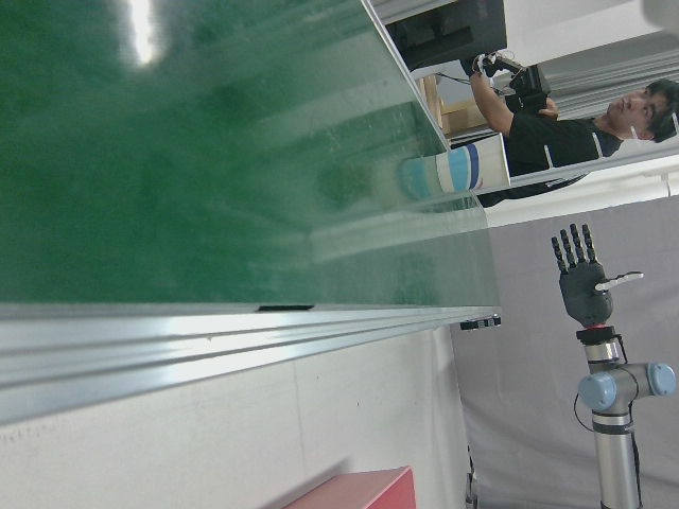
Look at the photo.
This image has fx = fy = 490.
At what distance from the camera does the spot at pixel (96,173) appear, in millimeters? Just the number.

112

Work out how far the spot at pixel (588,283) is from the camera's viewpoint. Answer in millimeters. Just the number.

1236

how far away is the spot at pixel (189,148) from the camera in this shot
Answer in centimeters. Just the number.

14.4

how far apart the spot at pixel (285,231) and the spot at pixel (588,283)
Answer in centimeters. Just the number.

122.9

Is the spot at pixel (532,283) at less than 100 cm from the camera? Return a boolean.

false

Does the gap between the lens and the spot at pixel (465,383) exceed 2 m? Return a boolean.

false

